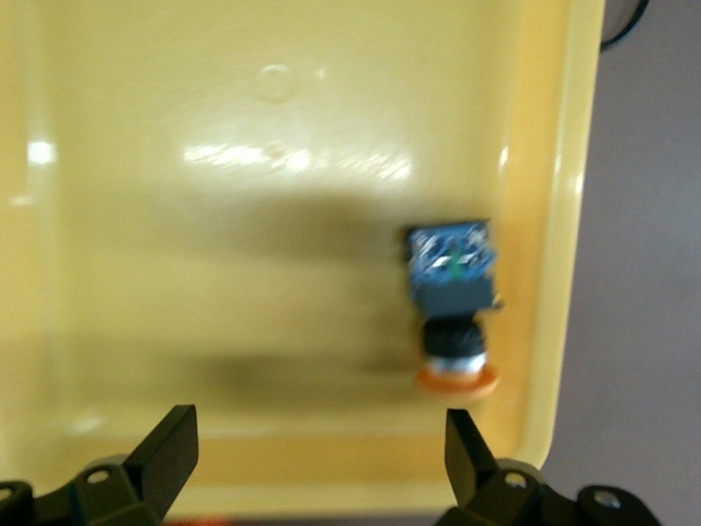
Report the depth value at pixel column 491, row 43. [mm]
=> around 194mm
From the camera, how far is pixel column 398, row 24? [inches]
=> around 7.5in
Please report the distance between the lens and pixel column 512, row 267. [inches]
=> around 8.0in
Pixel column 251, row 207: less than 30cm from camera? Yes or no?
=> yes
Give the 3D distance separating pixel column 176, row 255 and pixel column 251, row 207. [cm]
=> around 4.2cm
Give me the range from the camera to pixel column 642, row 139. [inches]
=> around 8.2in
